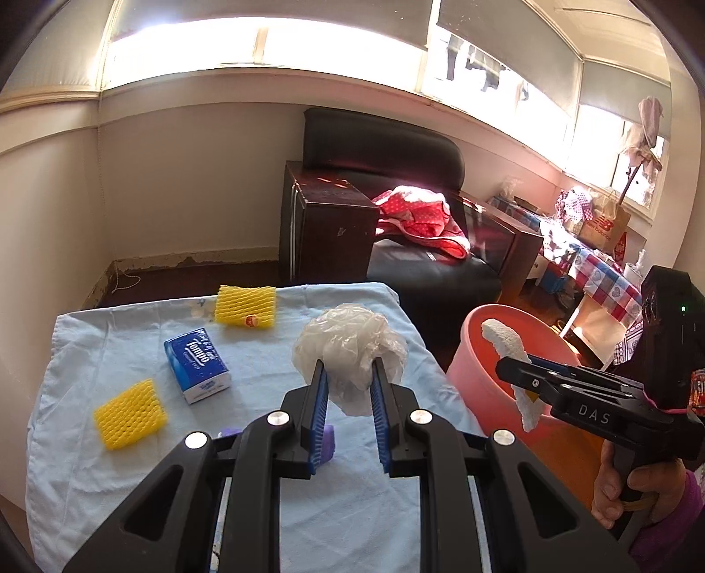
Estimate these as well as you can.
* **camera-to-strip located at (x=511, y=352) distance:** 7 in
* **range to the pink bucket located at (x=466, y=352):** 12 in
* **camera-nearest of the table located at (x=273, y=347) and the crumpled white plastic bag located at (x=350, y=347):** The crumpled white plastic bag
* **the spot at pixel (x=157, y=337) camera depth:** 11 in
